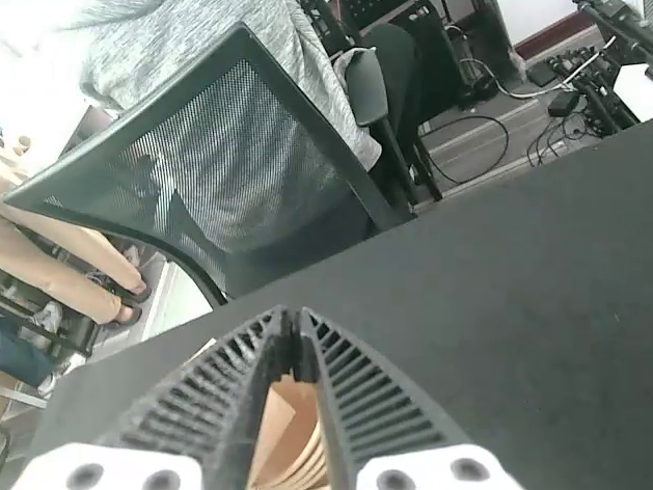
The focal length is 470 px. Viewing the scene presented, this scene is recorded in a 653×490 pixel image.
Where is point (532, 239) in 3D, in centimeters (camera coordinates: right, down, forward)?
(17.2, -0.5, 39.8)

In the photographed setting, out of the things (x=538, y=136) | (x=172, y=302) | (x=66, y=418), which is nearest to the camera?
(x=66, y=418)

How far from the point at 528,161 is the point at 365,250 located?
98.1cm

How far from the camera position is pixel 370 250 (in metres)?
0.504

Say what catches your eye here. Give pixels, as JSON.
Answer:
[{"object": "mesh office chair", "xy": [243, 173]}]

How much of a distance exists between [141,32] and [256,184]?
27.2 centimetres

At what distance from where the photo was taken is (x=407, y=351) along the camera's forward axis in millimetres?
415

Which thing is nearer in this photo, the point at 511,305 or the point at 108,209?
the point at 511,305

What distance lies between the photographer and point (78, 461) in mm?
74

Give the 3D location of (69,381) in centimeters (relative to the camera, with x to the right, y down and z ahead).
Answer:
(-41.6, 22.0, 76.1)

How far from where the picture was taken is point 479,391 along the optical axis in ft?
1.180

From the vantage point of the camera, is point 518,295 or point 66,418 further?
point 66,418

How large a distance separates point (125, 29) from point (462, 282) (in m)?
0.597

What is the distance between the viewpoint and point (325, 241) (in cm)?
85.3

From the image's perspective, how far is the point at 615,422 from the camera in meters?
0.299

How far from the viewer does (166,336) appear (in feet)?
2.158

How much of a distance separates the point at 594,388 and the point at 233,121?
54.4 centimetres

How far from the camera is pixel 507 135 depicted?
1.403m
